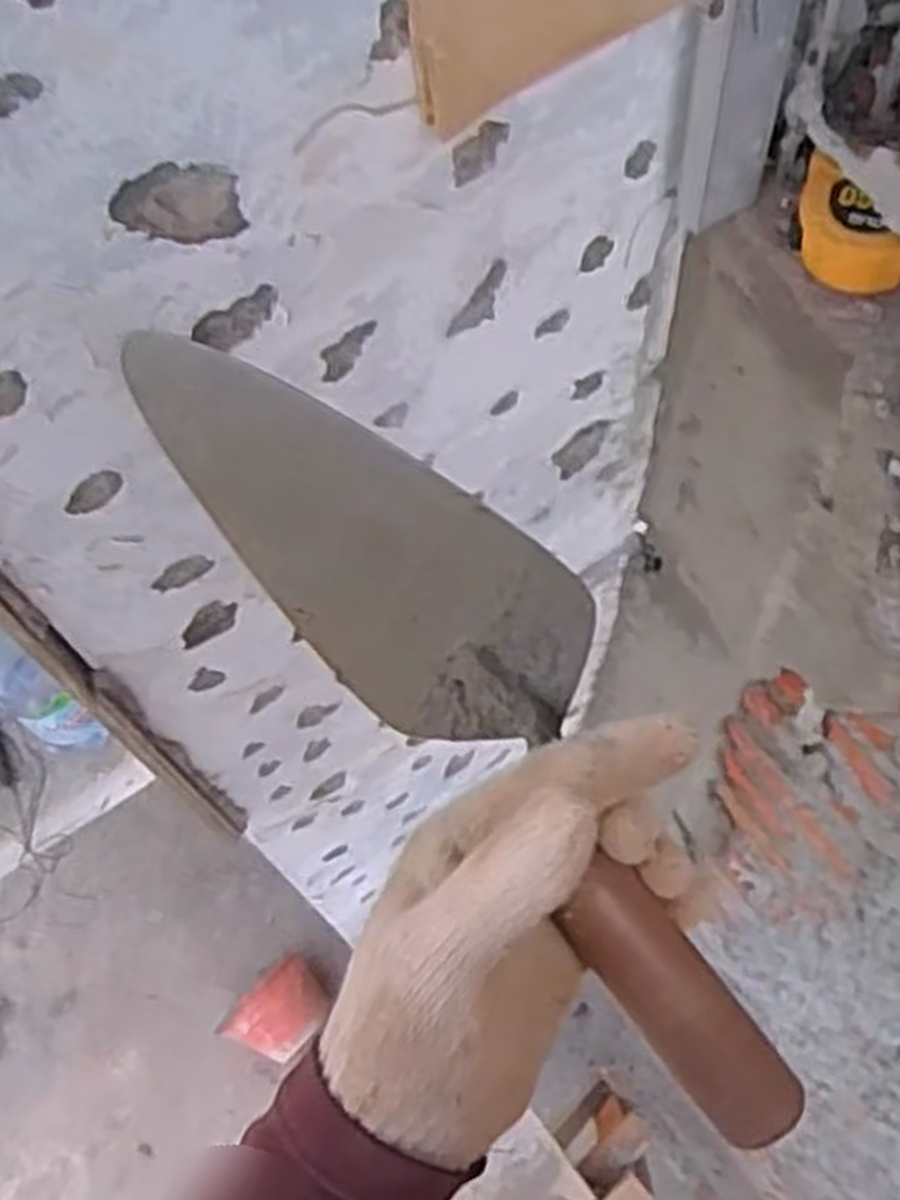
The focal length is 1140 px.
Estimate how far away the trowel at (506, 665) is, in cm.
36.7
